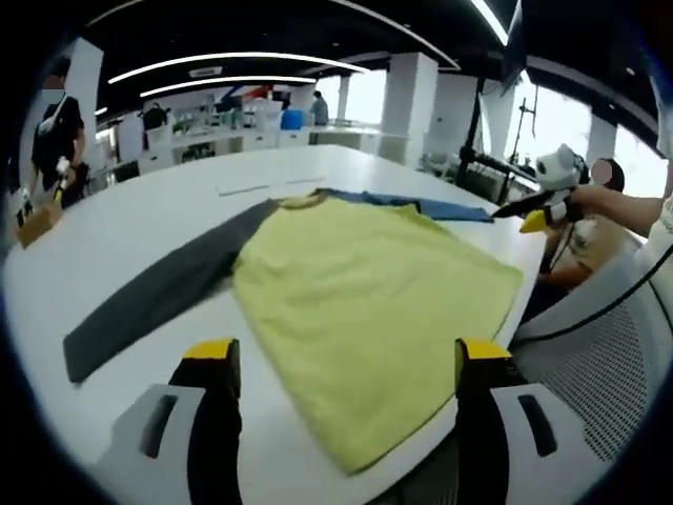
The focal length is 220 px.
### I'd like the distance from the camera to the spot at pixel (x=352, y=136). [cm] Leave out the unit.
291.9

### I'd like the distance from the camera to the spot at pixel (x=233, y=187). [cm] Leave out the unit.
50.1

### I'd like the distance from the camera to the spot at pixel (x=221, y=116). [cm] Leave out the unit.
439.8

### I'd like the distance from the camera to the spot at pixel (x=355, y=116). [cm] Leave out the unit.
512.4

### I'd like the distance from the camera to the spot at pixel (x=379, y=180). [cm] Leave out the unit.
64.0

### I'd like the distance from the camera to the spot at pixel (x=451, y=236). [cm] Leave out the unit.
37.1

